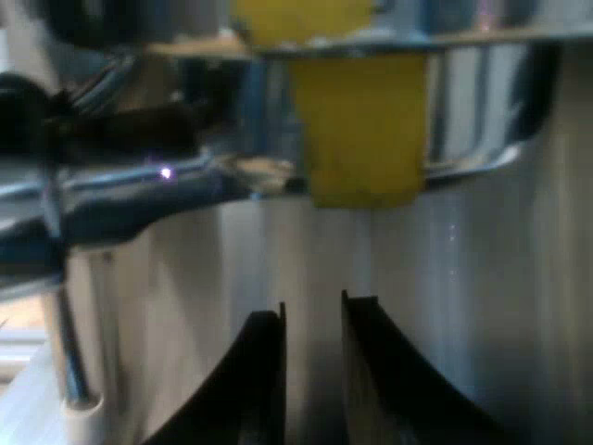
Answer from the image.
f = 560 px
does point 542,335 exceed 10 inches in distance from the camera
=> No
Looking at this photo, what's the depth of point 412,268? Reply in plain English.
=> Looks like 6.7 inches.
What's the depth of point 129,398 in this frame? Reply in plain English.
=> Roughly 7.5 inches.
